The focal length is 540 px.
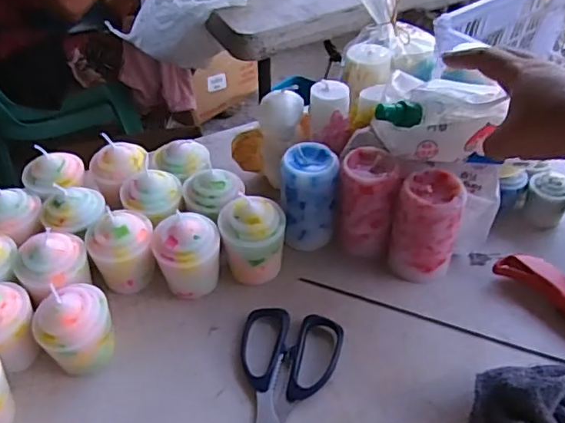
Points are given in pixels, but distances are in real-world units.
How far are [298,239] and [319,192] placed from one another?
0.193 ft

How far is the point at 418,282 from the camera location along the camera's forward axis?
0.495 meters

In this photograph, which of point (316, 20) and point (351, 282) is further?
point (316, 20)

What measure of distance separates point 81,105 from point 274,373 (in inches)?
40.57

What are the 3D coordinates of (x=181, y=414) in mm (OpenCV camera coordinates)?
(-77, 153, 403)

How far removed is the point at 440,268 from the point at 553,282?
8.9cm

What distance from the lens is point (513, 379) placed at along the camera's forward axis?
375mm

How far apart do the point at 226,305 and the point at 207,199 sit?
0.097 metres

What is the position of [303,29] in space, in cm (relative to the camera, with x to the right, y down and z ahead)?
(3.3, -30.0, 89.3)

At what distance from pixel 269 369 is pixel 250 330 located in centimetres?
4.1

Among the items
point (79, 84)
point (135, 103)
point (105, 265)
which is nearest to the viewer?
point (105, 265)

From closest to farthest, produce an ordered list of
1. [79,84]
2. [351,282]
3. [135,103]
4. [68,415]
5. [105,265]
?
[68,415] < [105,265] < [351,282] < [79,84] < [135,103]

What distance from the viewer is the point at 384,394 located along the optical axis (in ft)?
1.372

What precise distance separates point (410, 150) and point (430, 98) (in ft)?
0.191

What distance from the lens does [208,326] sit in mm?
459

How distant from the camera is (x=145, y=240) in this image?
0.455m

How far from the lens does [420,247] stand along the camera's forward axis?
46.3 centimetres

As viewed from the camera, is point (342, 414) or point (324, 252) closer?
point (342, 414)

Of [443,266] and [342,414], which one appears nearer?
[342,414]

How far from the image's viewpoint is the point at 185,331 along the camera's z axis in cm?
45.6

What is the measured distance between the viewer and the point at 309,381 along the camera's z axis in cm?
41.7

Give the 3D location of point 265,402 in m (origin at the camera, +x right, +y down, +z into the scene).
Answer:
(-0.013, 0.142, 0.403)

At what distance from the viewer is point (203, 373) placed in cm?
42.6
